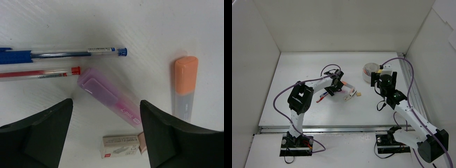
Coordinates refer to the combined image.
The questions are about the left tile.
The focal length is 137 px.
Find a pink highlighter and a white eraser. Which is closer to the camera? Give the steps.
Pink highlighter: at (110, 98), depth: about 14.4 cm
White eraser: at (121, 146), depth: about 19.2 cm
Compare the depths: 14.4 < 19.2
Closer: pink highlighter
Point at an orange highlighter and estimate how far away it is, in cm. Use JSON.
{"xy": [185, 84], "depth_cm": 15.3}
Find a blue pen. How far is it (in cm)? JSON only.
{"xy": [63, 54], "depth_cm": 11.9}
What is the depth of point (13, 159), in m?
0.06
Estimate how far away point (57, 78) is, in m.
0.13
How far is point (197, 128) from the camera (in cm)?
7.1
